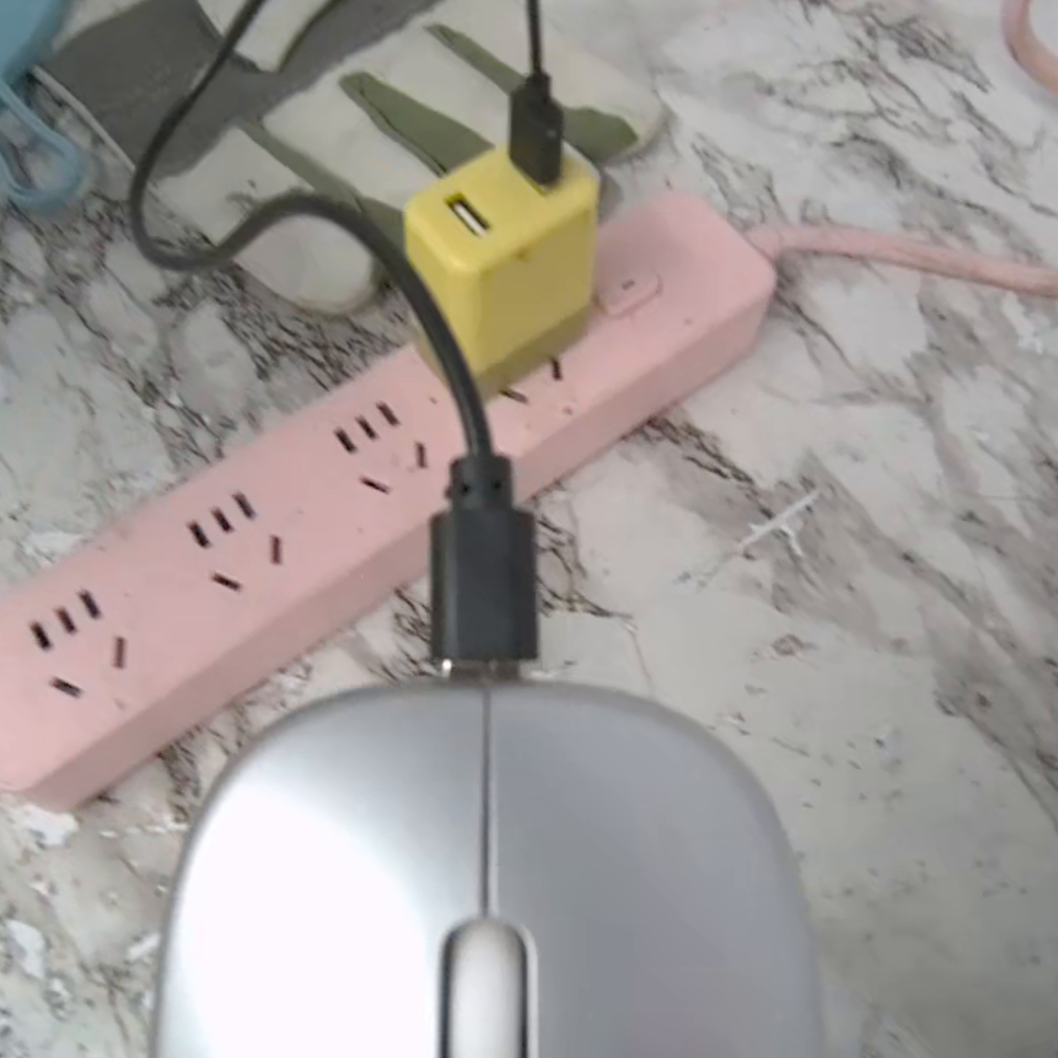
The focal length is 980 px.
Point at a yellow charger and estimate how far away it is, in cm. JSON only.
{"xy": [501, 240], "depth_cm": 21.0}
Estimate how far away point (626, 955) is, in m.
0.08
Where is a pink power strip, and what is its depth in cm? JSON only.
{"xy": [231, 572], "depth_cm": 23.2}
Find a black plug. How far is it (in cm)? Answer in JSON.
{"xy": [550, 167], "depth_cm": 21.1}
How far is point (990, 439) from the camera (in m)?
0.27
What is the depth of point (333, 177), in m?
0.30
